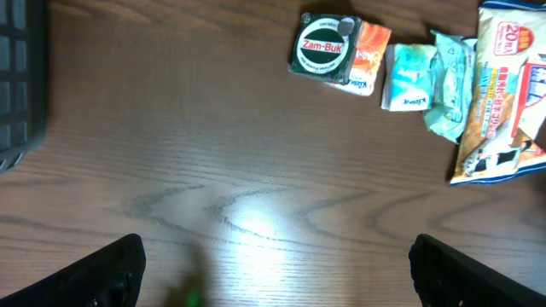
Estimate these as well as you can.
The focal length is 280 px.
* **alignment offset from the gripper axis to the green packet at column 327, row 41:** 5.3 centimetres to the right / 5.1 centimetres up
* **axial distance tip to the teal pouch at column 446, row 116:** 21.7 centimetres
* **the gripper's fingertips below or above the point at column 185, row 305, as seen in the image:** above
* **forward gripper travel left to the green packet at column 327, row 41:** 23.2 centimetres
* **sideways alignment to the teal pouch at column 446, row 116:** 18.7 centimetres to the right
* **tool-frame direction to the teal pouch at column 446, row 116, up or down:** down
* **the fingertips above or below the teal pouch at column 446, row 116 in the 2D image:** below
